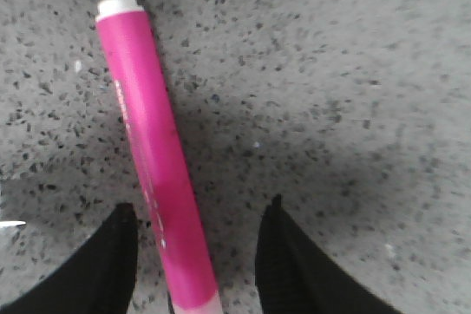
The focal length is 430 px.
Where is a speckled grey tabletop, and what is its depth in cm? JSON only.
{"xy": [341, 53], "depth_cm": 15.0}
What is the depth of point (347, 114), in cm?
15.2
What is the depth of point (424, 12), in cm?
15.3
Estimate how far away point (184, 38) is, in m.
0.144
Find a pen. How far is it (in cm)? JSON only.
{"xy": [155, 182], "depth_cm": 13.3}
